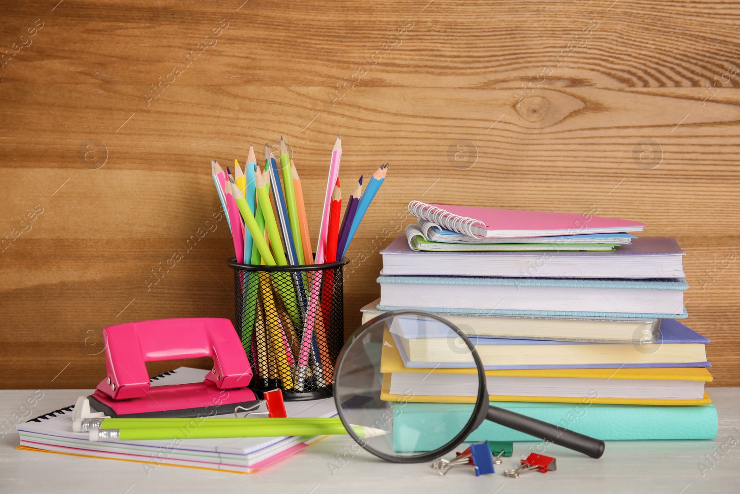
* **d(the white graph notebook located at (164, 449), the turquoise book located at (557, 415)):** 24.9 centimeters
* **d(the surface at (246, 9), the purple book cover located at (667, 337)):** 42.2 centimeters
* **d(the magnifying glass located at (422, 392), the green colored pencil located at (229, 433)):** 12.2 centimeters
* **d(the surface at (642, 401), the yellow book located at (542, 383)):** 6.5 centimeters
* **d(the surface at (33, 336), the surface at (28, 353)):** 1.5 centimeters
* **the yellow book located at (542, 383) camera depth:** 52.0 centimeters
